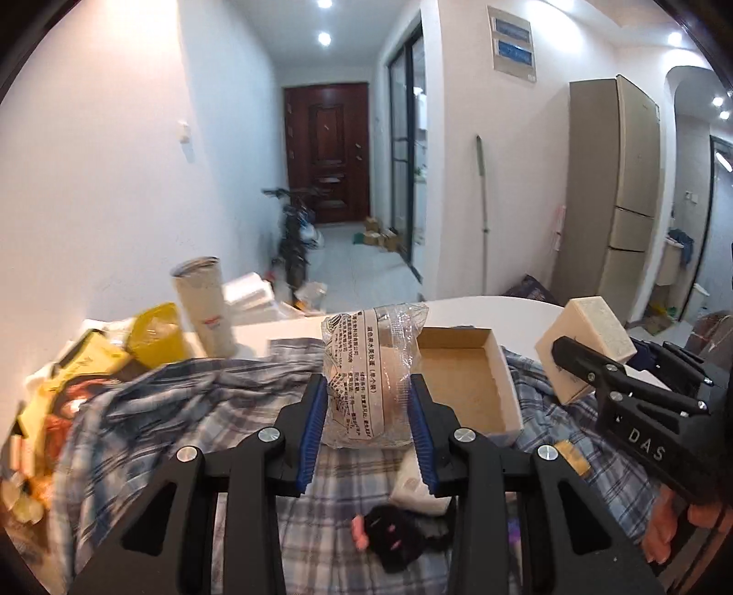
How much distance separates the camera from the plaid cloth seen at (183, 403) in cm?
29.9 centimeters.

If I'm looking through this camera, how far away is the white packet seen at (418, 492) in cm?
22.0 centimeters.

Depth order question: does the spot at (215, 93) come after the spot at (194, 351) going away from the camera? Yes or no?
Yes.

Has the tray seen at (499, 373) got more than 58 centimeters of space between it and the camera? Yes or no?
No.

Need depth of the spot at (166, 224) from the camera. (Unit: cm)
85.8 centimeters.

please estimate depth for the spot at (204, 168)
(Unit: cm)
114.2 centimeters.

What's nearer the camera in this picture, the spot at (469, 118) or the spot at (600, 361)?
The spot at (600, 361).

